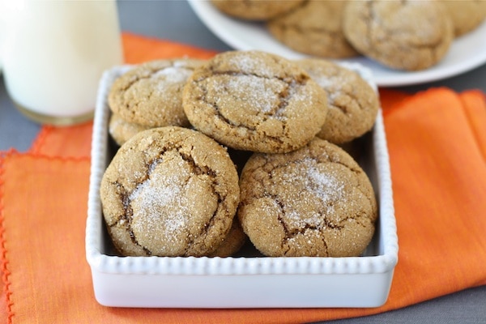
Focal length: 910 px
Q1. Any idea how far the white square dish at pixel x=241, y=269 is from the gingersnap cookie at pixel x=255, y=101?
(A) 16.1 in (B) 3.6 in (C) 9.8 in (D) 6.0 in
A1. (B)

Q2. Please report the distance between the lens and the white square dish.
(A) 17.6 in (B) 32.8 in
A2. (A)

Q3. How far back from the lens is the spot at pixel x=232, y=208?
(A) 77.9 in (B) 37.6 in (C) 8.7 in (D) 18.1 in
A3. (D)

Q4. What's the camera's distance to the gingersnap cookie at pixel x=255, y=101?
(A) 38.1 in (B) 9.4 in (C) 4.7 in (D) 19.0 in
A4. (D)

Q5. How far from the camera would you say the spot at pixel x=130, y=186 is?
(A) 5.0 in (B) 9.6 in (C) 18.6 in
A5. (C)

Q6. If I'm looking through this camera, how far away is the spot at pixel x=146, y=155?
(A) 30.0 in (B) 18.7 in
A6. (B)

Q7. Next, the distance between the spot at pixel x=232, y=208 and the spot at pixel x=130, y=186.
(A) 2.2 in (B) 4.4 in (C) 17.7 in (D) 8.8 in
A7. (A)

